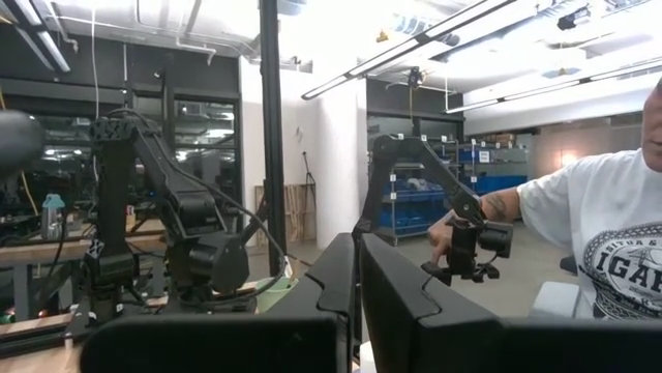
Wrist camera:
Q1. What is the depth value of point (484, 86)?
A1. It's 535 cm away.

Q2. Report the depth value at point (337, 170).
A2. It's about 449 cm away.

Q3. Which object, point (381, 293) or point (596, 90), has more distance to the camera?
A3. I'd go with point (596, 90).

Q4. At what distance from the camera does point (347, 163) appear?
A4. Its depth is about 443 cm.

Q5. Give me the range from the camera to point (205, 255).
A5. Somewhere near 46 cm.

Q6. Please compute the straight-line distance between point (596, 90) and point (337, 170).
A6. The distance is about 385 cm.

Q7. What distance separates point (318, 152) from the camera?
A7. Somewhere near 469 cm.

